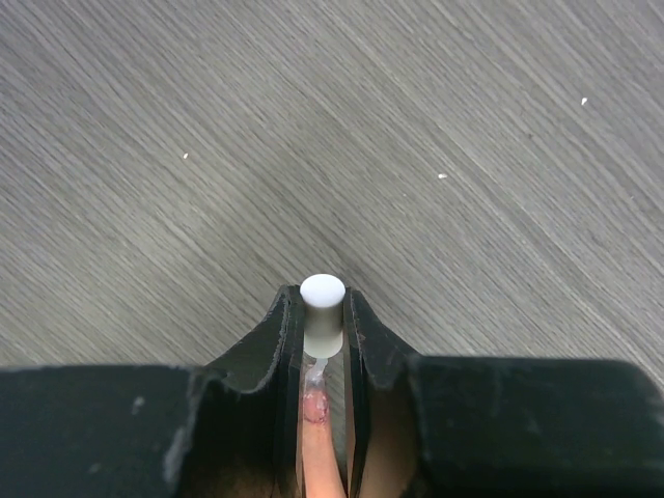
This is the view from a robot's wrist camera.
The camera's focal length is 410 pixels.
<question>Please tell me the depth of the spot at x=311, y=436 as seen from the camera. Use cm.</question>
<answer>16.9 cm</answer>
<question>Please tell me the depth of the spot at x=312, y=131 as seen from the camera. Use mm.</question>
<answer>176 mm</answer>
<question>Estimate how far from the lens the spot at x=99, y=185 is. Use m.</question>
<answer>0.173 m</answer>
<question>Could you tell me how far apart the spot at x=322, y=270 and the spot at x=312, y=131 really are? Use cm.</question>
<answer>6.0 cm</answer>
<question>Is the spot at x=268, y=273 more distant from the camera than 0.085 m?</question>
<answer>Yes</answer>
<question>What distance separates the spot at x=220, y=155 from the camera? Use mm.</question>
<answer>175 mm</answer>
